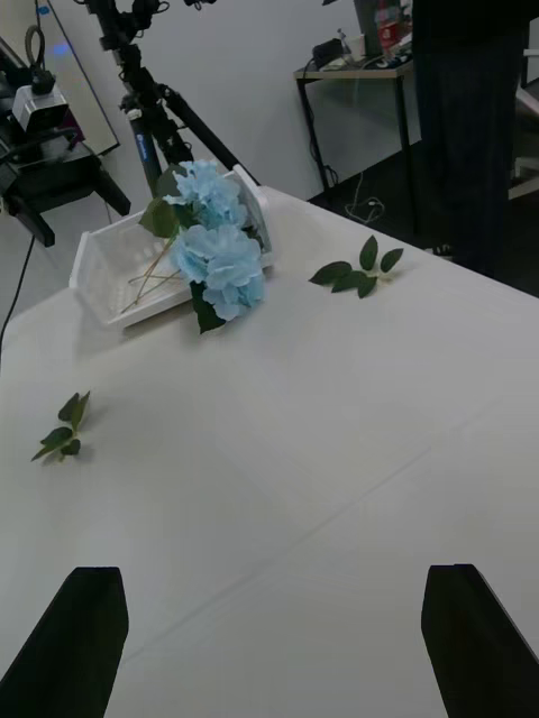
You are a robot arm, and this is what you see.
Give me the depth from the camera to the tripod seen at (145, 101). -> Roughly 1.004 m.
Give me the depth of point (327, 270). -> Roughly 0.719 m.
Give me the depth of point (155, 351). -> Roughly 0.733 m.
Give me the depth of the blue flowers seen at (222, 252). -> Roughly 0.679 m.
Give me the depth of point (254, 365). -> Roughly 0.626 m.
